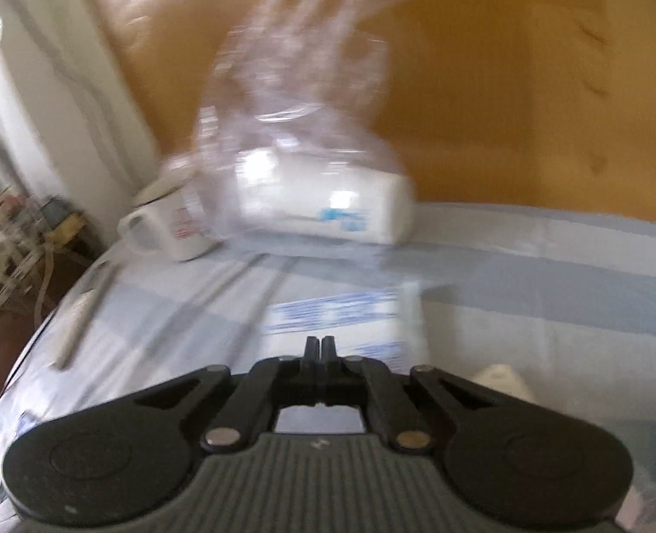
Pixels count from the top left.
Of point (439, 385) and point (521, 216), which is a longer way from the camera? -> point (521, 216)
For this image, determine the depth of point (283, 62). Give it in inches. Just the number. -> 10.8
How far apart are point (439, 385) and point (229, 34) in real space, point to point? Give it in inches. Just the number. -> 18.3
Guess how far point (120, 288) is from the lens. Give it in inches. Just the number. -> 15.3
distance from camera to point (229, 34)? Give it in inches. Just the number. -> 13.3
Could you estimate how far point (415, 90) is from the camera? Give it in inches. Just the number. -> 12.6
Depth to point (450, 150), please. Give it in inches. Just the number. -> 14.0
